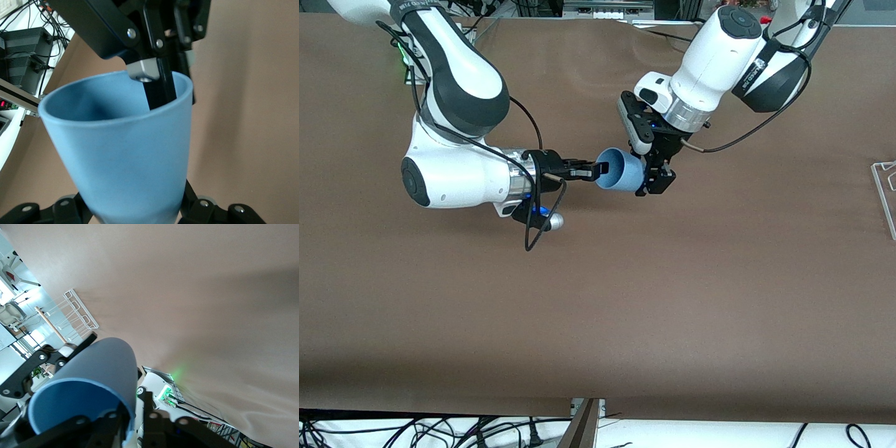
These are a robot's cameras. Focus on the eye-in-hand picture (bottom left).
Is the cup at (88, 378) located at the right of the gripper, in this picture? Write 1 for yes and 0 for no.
0
